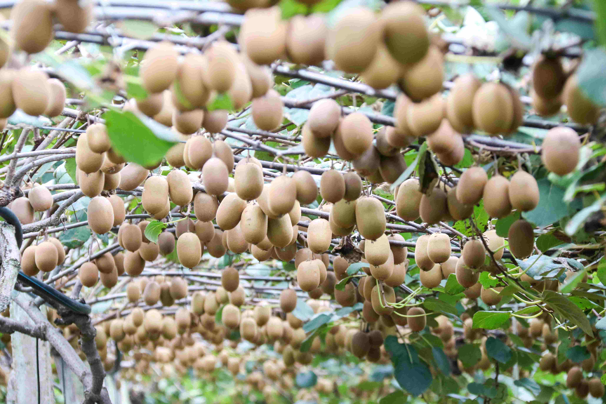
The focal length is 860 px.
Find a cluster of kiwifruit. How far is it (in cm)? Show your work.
Position in the image: (560, 91)
Endpoints: (533, 64), (593, 123)
Apparent size = √((593 − 533)² + (123 − 64)²) = 84 px
Actual size ≈ 8.5 cm
Depth = focal length × actual size ÷ apparent size = 860 × 8.5 ÷ 84 = 87.0 cm
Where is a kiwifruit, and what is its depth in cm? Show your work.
Position in the image: (354, 40)
Endpoints: (343, 70), (365, 7)
Apparent size = √((365 − 343)² + (70 − 7)²) = 67 px
Actual size ≈ 6.3 cm
Depth = focal length × actual size ÷ apparent size = 860 × 6.3 ÷ 67 = 80.9 cm
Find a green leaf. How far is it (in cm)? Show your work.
Position in the image: (138, 137)
Endpoints: (103, 117), (167, 151)
Apparent size = √((167 − 103)² + (151 − 117)²) = 72 px
Actual size ≈ 7.8 cm
Depth = focal length × actual size ÷ apparent size = 860 × 7.8 ÷ 72 = 93.2 cm
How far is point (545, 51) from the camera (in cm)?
86.3
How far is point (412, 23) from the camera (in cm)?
81.5
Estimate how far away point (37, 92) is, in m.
0.94
